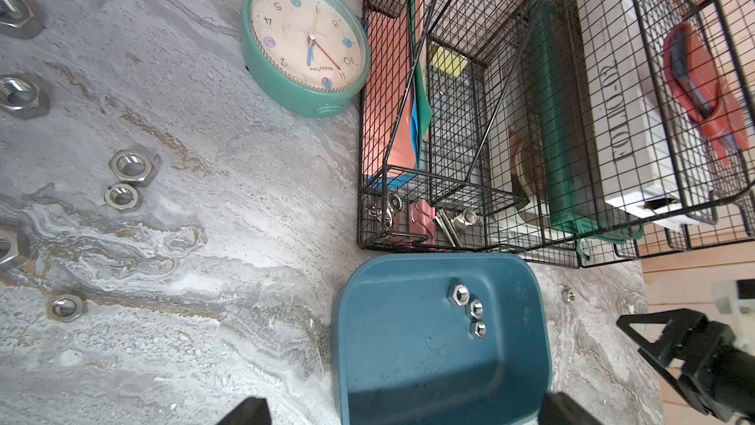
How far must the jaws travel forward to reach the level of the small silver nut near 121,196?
14.8 centimetres
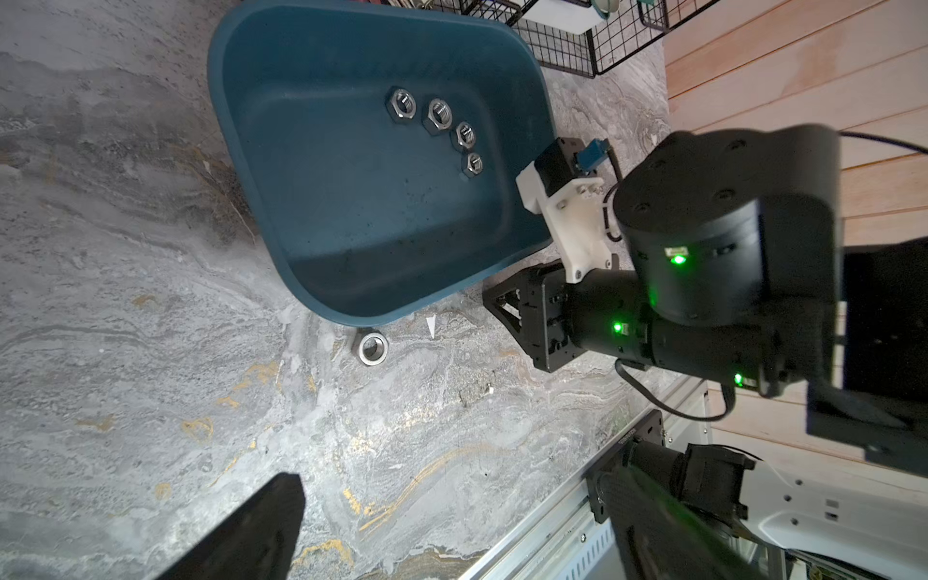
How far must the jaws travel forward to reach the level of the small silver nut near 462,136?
26.1 centimetres
